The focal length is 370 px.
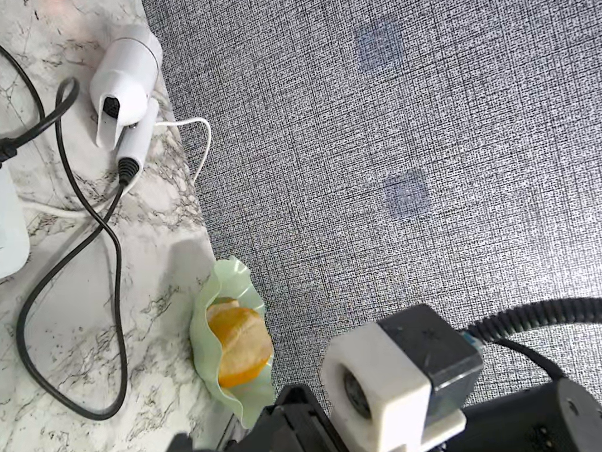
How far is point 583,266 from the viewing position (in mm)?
653

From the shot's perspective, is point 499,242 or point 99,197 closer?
point 99,197

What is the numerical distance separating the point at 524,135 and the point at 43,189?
645mm

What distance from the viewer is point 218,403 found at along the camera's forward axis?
1.711 feet

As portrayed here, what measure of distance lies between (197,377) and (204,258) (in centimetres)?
18.2

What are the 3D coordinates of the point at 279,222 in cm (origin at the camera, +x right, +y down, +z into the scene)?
(-4.4, -0.5, 68.2)

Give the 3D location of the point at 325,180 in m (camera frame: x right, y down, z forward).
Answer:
(0.035, -0.072, 0.666)

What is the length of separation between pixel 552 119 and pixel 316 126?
0.33 meters

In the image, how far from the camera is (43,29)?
1.104ft

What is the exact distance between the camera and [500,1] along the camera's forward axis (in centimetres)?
61.1

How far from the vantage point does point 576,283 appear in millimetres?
657

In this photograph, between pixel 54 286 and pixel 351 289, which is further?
pixel 351 289

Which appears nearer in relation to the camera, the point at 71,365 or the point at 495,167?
the point at 71,365

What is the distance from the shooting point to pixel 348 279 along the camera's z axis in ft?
2.26

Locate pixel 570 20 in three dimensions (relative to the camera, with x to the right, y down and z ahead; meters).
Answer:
(0.358, -0.264, 0.609)

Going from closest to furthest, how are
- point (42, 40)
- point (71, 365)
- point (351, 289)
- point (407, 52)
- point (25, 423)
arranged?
point (25, 423)
point (71, 365)
point (42, 40)
point (407, 52)
point (351, 289)

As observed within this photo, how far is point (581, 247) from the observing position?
649mm

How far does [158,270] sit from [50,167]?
181mm

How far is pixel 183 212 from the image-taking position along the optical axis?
55.4 cm

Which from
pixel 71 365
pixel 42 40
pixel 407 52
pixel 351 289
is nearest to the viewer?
pixel 71 365

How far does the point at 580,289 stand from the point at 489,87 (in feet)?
1.03

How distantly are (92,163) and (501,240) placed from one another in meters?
0.60

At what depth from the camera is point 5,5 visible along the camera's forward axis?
0.29m
